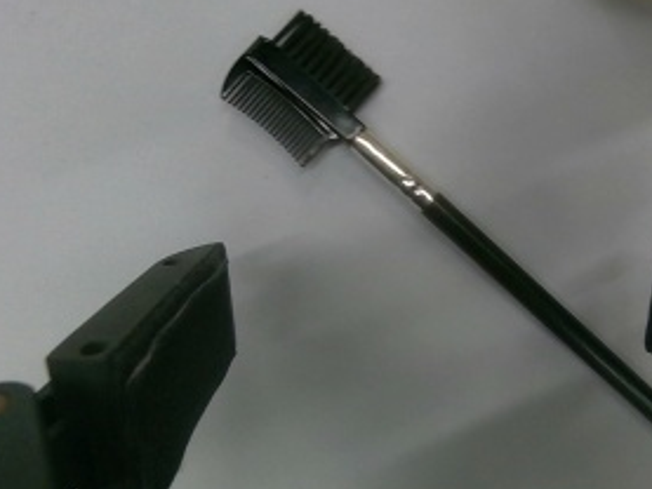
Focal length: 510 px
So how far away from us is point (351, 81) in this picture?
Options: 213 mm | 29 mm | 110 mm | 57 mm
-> 110 mm
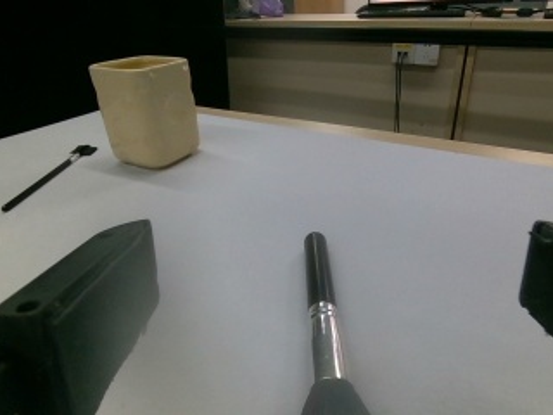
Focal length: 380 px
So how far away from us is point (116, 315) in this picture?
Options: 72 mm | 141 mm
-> 72 mm
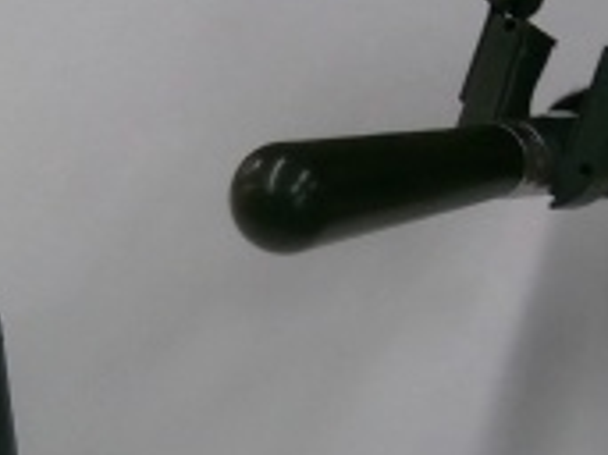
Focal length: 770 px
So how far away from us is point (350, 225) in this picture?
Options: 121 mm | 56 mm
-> 121 mm
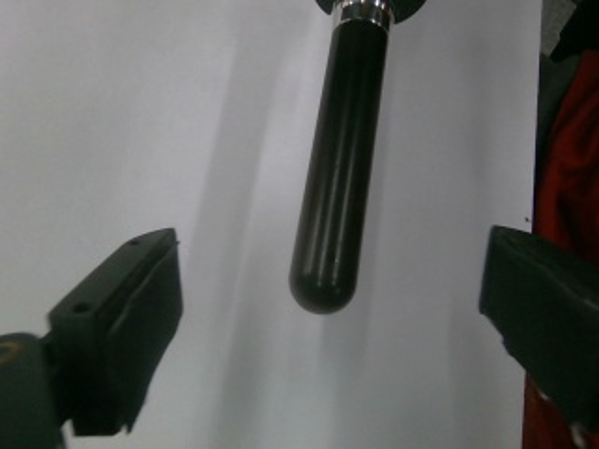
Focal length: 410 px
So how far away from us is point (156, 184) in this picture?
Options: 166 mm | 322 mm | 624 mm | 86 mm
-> 166 mm
